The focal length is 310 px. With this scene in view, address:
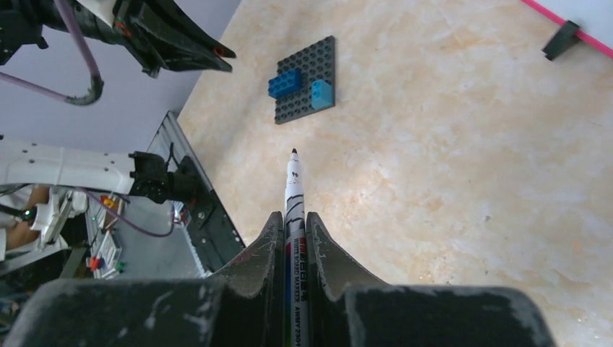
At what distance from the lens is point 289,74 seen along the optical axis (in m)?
0.54

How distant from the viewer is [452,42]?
39.5 centimetres

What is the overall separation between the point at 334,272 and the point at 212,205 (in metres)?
0.61

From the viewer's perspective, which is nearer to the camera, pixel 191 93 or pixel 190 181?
pixel 190 181

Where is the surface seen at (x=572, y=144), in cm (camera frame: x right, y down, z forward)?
(25.7, -3.0, 29.9)

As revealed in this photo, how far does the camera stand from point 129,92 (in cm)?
80.8

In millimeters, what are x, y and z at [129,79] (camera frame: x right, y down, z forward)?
(-451, -246, 790)

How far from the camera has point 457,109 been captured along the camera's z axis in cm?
37.5

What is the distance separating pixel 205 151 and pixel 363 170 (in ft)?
1.40

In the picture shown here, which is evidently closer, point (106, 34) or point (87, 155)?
point (106, 34)

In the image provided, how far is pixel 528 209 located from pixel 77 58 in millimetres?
896

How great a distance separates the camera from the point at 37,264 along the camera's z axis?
9.265 feet

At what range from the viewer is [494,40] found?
364 mm

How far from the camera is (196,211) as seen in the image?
68.5 centimetres

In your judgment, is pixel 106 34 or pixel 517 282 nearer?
pixel 517 282

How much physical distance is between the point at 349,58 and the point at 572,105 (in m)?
0.30

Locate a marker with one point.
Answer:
(294, 181)

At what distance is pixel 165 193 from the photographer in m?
0.63
